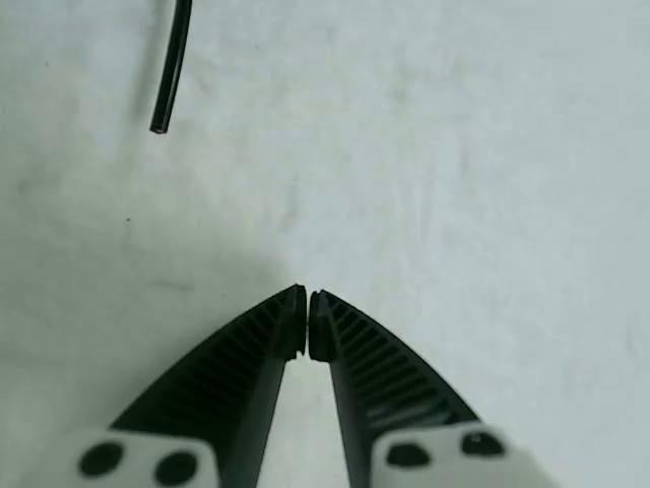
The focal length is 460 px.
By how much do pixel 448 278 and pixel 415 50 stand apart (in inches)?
3.14

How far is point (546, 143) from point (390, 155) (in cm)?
6.4

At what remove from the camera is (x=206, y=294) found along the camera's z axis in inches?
5.50

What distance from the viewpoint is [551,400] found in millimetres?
168

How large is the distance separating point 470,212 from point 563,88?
0.06 metres

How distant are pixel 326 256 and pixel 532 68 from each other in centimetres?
10.7

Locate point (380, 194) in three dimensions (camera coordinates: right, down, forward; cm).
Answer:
(2.0, -1.4, 15.5)

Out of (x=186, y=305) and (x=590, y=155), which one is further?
(x=590, y=155)

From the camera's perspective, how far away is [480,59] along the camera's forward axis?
0.17 meters

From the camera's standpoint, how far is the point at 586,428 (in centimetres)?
17.1

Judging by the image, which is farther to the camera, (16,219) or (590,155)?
(590,155)

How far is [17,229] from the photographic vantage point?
12.9 centimetres

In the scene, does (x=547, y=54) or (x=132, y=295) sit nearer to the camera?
(x=132, y=295)

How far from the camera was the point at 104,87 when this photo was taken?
13.6 centimetres

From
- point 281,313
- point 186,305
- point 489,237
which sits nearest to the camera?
point 281,313

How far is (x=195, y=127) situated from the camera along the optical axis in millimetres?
141

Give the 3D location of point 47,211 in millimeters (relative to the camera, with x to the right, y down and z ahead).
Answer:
(-77, -7, 131)

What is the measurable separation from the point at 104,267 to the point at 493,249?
0.13m

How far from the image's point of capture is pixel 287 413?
0.14 m

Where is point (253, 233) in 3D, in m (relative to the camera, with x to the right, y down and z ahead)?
(-0.021, -0.001, 0.144)

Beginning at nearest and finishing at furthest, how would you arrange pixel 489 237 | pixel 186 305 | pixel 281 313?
pixel 281 313
pixel 186 305
pixel 489 237

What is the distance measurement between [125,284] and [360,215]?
0.07 metres

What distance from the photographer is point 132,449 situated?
7.6cm
